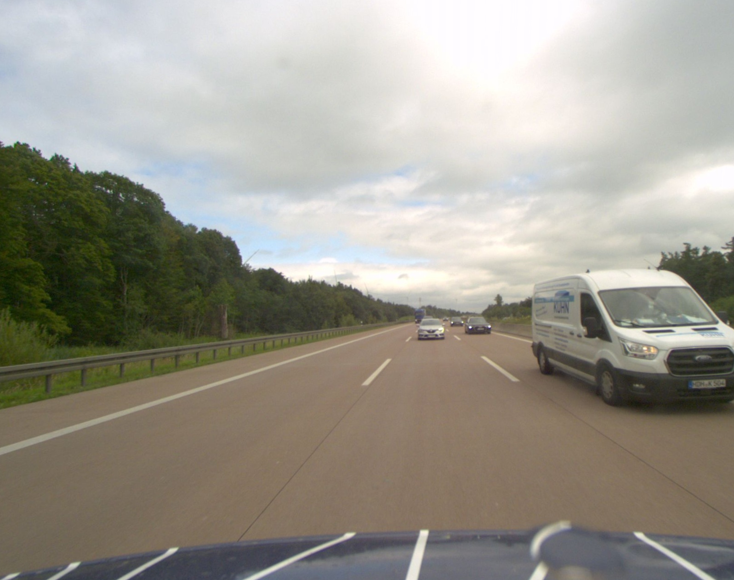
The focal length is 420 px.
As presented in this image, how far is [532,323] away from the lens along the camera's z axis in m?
10.4

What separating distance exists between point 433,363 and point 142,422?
9.04m

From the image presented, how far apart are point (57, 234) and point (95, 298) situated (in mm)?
8755

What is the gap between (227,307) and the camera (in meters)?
84.5

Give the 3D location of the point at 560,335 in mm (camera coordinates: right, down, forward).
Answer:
(4741, 1089, 9462)

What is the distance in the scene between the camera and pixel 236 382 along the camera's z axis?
474 inches

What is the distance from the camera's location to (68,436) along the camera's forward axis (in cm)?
694

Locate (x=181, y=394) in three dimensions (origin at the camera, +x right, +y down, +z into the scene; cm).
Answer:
(-423, 250, 1042)

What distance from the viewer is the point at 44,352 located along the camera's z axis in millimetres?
18948

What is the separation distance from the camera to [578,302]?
35.1 ft

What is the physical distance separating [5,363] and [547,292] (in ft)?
66.7

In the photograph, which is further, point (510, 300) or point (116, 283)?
point (116, 283)

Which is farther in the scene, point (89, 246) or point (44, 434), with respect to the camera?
point (89, 246)

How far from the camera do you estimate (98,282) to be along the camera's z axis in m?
57.2

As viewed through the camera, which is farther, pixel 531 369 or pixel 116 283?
pixel 116 283

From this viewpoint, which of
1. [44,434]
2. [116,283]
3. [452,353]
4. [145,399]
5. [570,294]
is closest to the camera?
[44,434]

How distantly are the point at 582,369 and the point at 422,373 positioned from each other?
454cm

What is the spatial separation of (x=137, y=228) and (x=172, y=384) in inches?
2505

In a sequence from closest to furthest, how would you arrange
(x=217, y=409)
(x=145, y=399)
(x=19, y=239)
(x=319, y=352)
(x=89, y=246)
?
(x=217, y=409)
(x=145, y=399)
(x=319, y=352)
(x=19, y=239)
(x=89, y=246)

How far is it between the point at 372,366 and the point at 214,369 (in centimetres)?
576

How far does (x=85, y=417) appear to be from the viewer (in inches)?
333

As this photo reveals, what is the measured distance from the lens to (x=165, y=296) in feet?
239

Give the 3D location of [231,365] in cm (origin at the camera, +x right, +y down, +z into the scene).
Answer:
(-502, 296, 1693)
